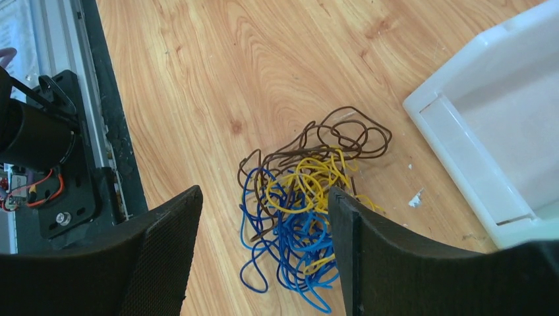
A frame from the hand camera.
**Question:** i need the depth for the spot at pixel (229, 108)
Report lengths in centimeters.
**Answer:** 29.1 cm.

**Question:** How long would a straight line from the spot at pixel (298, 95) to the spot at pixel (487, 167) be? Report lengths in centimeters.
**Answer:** 16.2 cm.

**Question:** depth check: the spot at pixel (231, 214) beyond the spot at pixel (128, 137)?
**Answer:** No.

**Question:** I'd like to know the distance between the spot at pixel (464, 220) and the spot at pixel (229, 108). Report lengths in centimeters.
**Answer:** 22.7 cm.

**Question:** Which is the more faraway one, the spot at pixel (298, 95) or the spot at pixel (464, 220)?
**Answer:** The spot at pixel (298, 95).

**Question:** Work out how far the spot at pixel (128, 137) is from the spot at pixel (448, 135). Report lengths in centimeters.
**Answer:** 33.0 cm.

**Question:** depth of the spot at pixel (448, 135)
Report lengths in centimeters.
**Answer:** 19.5 cm.

